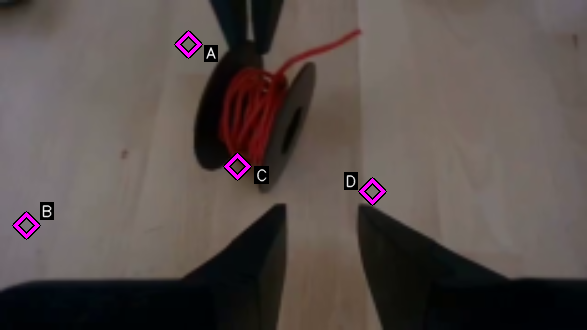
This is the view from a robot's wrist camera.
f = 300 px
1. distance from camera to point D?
Approx. 171 mm.
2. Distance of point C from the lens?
Approx. 177 mm.
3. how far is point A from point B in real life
Approx. 147 mm.
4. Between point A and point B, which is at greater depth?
Point A.
